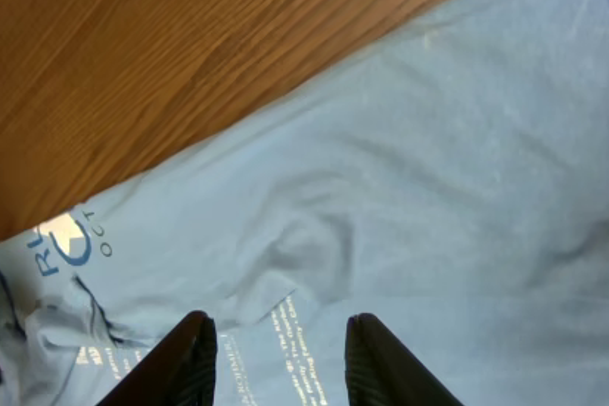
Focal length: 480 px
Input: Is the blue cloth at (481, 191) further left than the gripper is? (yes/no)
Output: no
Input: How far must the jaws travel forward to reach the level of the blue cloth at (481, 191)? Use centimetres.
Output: 15.5 cm
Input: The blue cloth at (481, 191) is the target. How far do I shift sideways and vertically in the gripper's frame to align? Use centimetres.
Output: right by 10.8 cm, down by 4.9 cm
